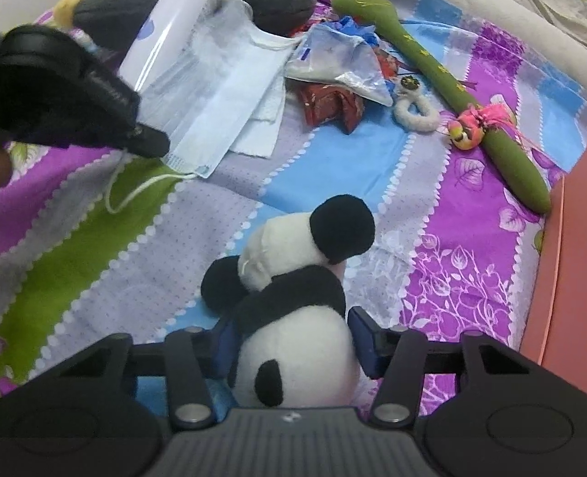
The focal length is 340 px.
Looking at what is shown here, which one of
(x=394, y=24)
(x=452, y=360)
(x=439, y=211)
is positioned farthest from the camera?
(x=394, y=24)

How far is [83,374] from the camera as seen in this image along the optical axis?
0.074 metres

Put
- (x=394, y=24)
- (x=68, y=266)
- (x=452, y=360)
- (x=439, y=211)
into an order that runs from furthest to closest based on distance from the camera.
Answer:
(x=394, y=24) → (x=439, y=211) → (x=68, y=266) → (x=452, y=360)

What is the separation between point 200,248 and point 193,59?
174mm

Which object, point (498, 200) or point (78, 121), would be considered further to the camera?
point (498, 200)

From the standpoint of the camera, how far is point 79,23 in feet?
0.864

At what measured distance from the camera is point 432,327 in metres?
0.186

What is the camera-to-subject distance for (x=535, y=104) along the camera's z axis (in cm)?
36.0

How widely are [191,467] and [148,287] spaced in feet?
0.517

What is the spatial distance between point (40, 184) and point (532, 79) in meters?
0.621

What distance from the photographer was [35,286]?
0.567 feet

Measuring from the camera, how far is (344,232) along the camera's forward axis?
5.71 inches

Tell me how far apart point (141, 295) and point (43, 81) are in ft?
0.426

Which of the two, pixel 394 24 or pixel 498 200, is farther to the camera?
pixel 394 24

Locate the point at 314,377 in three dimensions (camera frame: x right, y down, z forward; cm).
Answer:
(0.7, 5.0, 11.6)

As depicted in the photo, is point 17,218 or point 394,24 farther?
point 394,24

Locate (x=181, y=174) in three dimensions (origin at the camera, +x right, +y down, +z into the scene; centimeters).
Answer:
(-8.3, -4.8, 23.9)

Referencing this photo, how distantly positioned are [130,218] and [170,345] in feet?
0.488

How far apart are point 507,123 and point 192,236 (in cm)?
30.7

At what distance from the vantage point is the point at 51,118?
0.400 feet

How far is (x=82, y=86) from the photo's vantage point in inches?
4.16

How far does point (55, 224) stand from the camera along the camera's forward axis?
200 millimetres

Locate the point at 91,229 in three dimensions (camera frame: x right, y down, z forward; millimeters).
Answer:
(-137, -6, 202)
